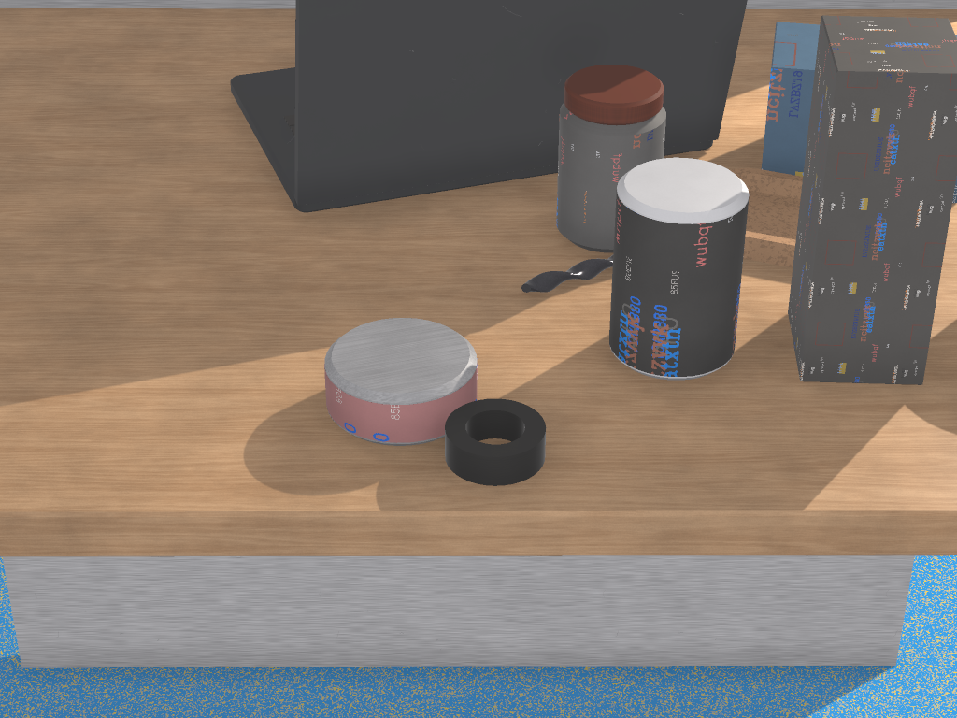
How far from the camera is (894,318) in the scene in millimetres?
1036

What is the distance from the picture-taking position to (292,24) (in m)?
1.499

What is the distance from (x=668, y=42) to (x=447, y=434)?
0.378m

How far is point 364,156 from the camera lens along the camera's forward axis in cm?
121.2

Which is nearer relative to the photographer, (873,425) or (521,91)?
(873,425)

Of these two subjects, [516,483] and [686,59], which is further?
[686,59]

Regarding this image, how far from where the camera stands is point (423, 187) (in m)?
1.249

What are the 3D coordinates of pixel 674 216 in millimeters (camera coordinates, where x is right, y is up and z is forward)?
(107, 78, 1004)

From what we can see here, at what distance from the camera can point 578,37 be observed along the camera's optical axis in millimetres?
1200

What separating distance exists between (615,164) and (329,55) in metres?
0.190

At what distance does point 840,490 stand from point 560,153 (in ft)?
1.026

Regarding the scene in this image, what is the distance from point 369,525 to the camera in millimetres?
963

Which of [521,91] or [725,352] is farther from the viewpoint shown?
[521,91]

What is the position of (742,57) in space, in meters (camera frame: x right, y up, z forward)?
(0.208, 0.237, 1.448)

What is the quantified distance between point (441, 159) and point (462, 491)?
0.332m

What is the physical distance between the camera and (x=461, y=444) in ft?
3.208

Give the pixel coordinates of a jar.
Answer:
(604, 146)

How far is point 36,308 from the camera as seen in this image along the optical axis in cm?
112.8
